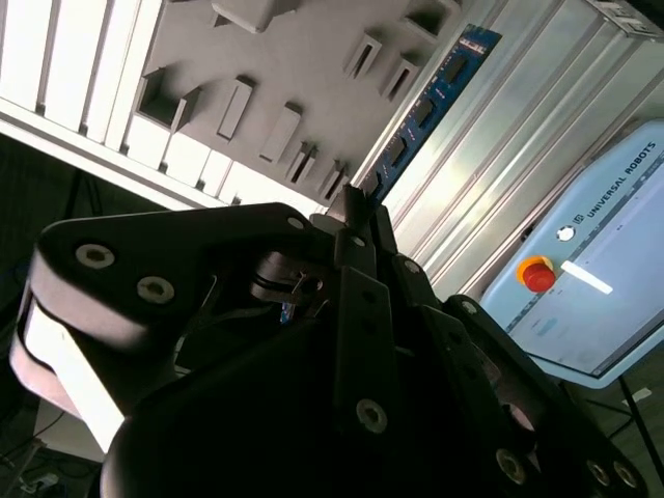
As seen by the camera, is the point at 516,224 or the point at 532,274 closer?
the point at 532,274

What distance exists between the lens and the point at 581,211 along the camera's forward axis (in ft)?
1.267

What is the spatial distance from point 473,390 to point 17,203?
168.4 centimetres

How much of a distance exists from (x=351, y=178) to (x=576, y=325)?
0.314 metres

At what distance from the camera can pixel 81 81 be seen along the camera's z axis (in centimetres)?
36.7

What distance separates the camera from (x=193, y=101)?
1.172 feet

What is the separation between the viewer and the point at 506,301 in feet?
1.462

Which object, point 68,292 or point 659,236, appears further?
point 659,236

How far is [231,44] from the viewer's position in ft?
1.120

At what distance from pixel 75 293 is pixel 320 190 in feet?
1.114

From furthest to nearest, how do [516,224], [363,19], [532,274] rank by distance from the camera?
1. [516,224]
2. [532,274]
3. [363,19]

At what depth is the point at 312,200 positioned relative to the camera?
0.421 metres

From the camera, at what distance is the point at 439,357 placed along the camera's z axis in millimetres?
87

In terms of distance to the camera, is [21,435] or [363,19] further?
[21,435]

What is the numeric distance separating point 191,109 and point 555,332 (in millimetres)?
458

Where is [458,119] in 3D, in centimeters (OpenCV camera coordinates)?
(11.7, -11.7, 37.8)

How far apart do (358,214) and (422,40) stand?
26.2 cm

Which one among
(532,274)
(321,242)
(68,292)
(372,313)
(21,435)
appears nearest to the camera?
(68,292)

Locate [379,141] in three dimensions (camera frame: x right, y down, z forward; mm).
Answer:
(46, -99, 387)

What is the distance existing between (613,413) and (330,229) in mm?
2076

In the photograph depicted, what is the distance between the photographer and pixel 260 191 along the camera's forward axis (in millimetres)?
423

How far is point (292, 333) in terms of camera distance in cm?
8.2

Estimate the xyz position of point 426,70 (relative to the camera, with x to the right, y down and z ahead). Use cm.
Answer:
(8.3, -15.3, 35.4)
